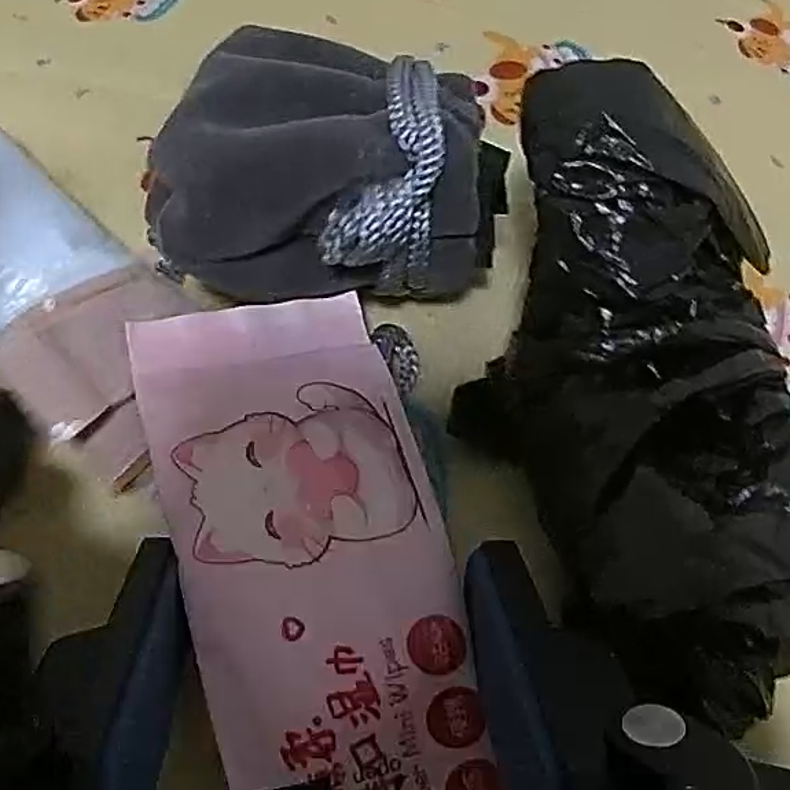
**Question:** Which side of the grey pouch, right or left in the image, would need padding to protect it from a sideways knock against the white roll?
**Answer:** left

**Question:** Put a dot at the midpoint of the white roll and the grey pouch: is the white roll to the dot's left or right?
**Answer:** left

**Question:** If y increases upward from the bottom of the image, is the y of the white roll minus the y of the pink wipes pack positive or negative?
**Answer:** positive

